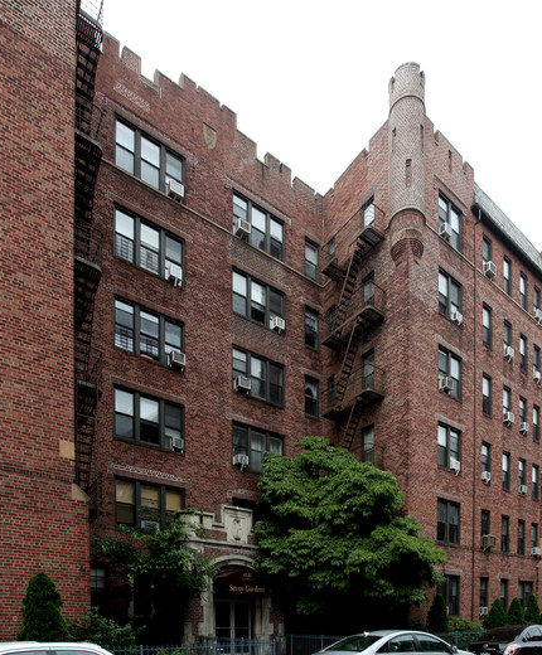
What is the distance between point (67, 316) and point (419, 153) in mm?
16831

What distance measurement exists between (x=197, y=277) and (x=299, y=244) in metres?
6.72

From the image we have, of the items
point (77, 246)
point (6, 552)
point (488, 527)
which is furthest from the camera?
point (488, 527)

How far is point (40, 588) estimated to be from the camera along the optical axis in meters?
14.5

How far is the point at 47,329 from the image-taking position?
16.1m

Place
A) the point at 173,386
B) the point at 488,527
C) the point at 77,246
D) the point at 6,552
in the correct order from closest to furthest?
the point at 6,552, the point at 77,246, the point at 173,386, the point at 488,527

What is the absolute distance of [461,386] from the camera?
1180 inches

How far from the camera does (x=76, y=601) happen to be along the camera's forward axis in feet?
52.0

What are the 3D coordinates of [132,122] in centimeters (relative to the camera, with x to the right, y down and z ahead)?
(-431, -640, 2408)

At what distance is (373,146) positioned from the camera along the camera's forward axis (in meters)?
31.0

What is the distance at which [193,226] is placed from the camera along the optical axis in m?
25.5

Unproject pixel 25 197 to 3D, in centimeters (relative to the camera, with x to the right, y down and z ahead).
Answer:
(-507, -271, 1615)

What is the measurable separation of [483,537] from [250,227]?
49.1 ft

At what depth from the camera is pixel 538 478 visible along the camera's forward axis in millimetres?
36192

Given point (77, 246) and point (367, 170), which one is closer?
point (77, 246)

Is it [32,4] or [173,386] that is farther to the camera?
[173,386]

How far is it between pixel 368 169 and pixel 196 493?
1484cm

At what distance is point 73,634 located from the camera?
15.4 m

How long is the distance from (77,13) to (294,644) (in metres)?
18.0

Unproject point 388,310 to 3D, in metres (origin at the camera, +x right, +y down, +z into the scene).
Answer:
(4.29, -0.62, 28.11)

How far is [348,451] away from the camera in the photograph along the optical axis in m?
27.3

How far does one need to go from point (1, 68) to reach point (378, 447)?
17701 mm
